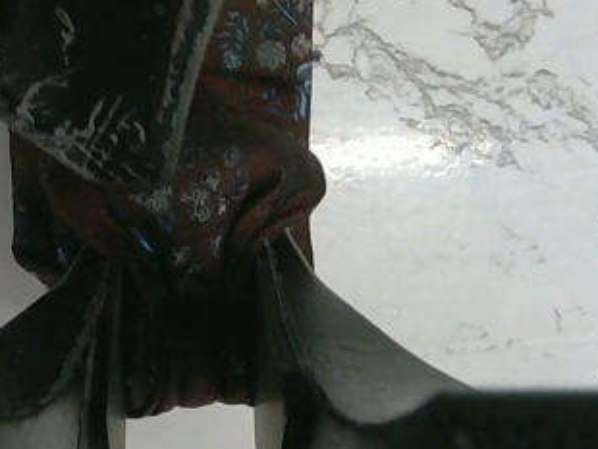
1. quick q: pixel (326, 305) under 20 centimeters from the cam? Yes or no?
yes
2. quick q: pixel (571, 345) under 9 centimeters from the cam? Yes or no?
no
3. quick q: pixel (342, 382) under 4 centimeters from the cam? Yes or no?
no
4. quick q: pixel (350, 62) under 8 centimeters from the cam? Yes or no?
no
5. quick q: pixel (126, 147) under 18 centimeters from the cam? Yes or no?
yes
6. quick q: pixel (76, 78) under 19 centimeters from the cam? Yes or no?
yes
